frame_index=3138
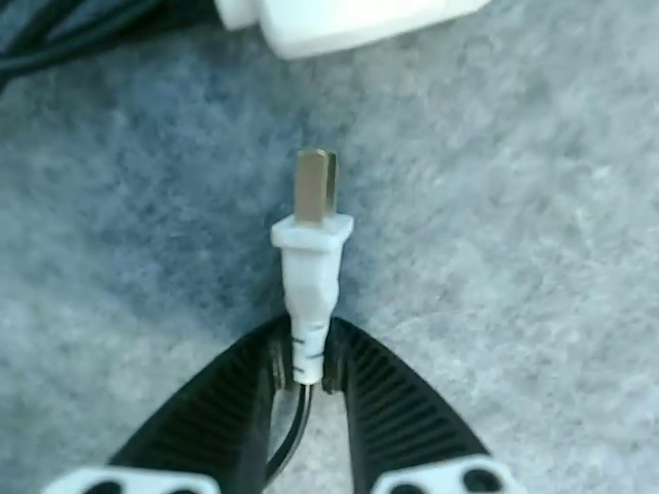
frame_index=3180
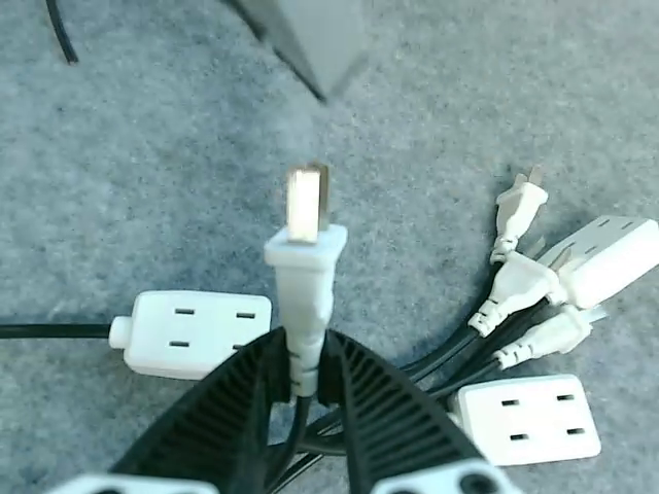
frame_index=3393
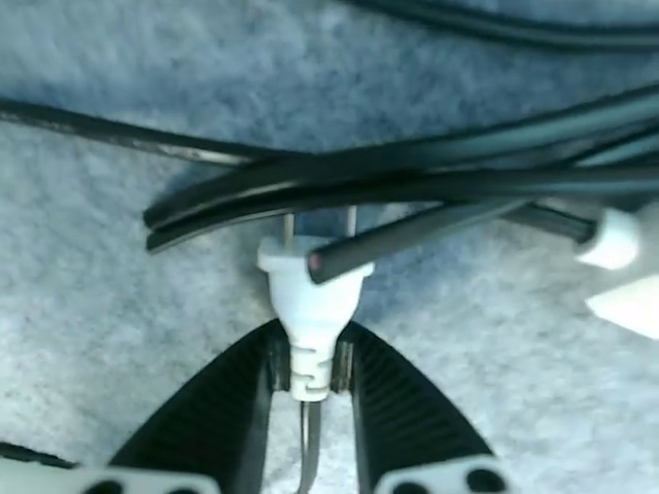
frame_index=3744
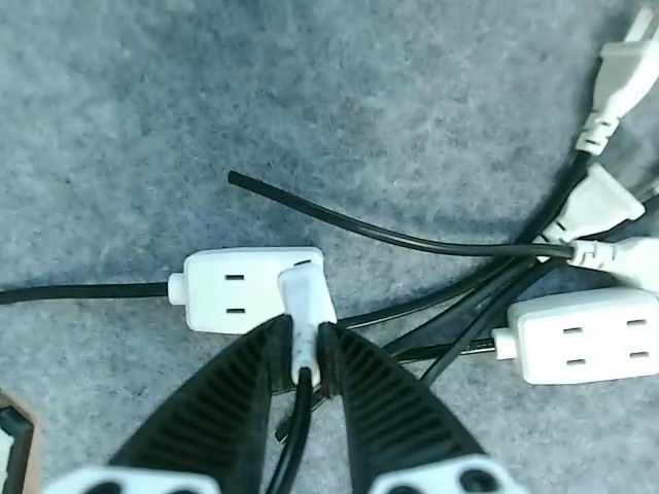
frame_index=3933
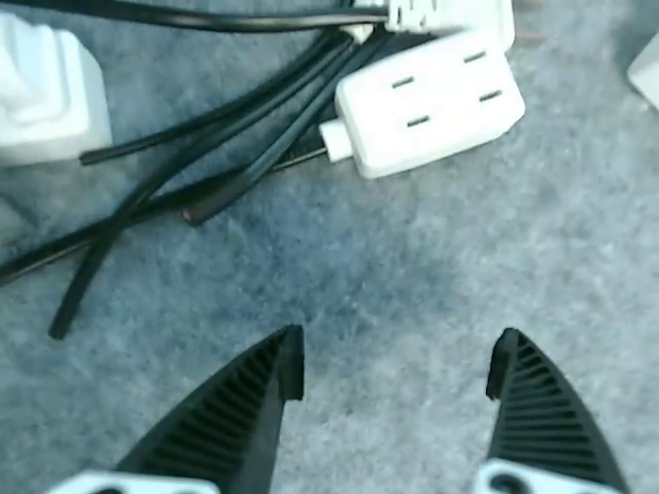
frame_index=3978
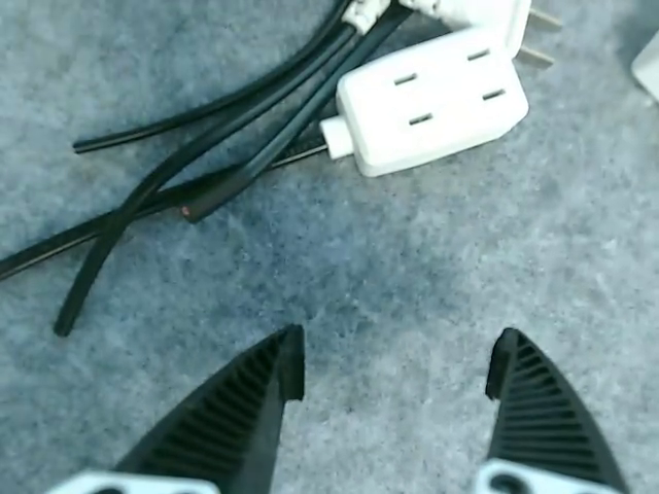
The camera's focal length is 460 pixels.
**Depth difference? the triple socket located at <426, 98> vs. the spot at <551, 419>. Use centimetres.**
4.0

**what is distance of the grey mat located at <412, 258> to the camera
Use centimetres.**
14.6

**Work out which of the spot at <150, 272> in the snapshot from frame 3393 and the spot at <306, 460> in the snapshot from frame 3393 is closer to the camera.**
spot at <150, 272> in the snapshot from frame 3393

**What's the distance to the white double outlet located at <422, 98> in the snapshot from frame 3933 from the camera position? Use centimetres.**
13.2

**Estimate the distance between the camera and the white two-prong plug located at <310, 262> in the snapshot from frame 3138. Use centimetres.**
10.2

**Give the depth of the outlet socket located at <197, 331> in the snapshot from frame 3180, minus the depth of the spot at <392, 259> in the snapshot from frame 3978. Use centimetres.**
2.6

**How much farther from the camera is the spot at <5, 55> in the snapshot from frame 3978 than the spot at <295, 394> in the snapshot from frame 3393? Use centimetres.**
2.1

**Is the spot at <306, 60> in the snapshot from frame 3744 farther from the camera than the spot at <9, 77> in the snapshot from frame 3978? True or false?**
true

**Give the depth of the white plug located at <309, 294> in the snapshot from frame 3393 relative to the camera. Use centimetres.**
10.2

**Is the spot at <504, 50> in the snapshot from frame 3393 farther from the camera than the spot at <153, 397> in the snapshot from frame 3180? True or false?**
false

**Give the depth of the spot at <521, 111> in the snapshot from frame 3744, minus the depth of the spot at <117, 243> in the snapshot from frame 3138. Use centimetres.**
7.0

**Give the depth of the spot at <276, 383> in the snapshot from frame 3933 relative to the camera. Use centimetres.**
10.8

